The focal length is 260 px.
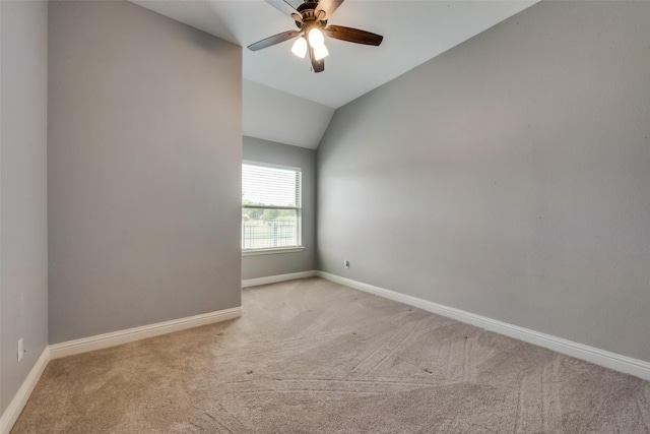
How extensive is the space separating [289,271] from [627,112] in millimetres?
4109

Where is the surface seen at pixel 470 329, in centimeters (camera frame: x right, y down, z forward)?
(140, 108, 250)

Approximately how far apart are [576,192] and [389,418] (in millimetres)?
2122

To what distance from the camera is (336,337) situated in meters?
2.34

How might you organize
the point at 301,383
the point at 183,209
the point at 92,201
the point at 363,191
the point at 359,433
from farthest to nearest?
the point at 363,191 → the point at 183,209 → the point at 92,201 → the point at 301,383 → the point at 359,433

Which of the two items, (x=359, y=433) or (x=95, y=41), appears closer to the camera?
(x=359, y=433)

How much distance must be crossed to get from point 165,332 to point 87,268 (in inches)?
32.6

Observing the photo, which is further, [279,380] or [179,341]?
[179,341]

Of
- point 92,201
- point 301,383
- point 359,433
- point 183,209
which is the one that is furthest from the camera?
point 183,209

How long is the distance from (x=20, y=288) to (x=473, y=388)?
2.77 m

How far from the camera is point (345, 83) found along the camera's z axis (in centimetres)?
350

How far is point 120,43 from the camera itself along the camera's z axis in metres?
2.17

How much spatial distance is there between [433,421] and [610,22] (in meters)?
2.90

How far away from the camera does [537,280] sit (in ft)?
7.21

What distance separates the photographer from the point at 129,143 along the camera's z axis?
7.26 ft

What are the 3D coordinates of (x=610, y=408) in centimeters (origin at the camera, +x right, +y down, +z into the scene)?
(163, 109, 148)

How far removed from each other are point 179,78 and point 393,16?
2.04 metres

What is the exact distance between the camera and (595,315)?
6.32ft

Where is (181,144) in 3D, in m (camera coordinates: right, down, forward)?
(-1.35, -0.68, 2.45)

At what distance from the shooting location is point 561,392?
1611 mm

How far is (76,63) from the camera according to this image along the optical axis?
2.01m

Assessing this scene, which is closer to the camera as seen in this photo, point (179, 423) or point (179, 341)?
point (179, 423)

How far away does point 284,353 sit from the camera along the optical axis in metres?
2.07
